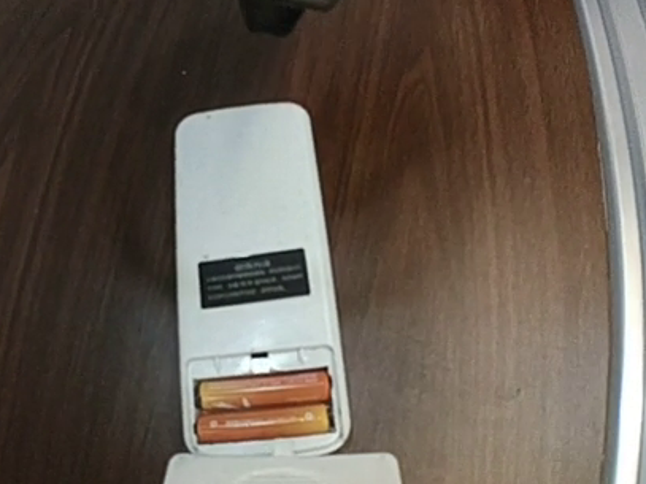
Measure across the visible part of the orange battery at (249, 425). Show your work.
Physical span ≈ 4.3 cm
Edge pixels: (197, 430), (329, 418)
Span in pixels = √((329 − 197)² + (430 − 418)²) = 133 px
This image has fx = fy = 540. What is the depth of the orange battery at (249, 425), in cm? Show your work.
Depth = focal length × physical span / span in pixels = 540 × 4.3 / 133 = 17.5 cm
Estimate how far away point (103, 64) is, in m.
0.245
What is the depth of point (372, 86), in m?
0.226
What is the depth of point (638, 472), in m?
0.158
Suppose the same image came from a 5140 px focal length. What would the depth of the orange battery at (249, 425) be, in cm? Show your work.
Depth = focal length × physical span / span in pixels = 5140 × 4.3 / 133 = 166.2 cm
